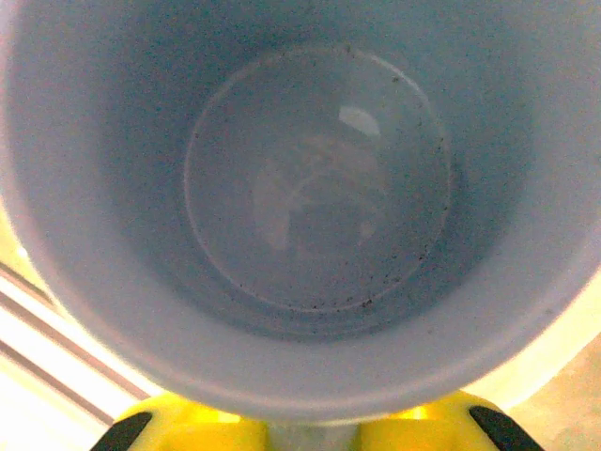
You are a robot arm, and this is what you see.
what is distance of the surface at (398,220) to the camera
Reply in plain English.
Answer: Looking through the camera, the surface at (398,220) is about 130 mm away.
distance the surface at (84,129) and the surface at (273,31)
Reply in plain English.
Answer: The 3D distance between the surface at (84,129) and the surface at (273,31) comes to 70 mm.
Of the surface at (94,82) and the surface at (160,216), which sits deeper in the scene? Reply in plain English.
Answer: In terms of distance to the camera, between the surface at (94,82) and the surface at (160,216) the larger belongs to the surface at (160,216).
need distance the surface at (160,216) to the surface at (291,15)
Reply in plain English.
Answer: distance from the surface at (160,216) to the surface at (291,15) is roughly 70 mm
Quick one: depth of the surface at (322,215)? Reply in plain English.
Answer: The surface at (322,215) has a depth from the camera of 135 mm.
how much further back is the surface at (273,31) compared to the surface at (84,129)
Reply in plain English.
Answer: The camera's distance to the surface at (273,31) is greater than its distance to the surface at (84,129) by 45 mm.
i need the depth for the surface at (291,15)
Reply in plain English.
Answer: From the viewpoint of this photo, the surface at (291,15) is 108 mm away.
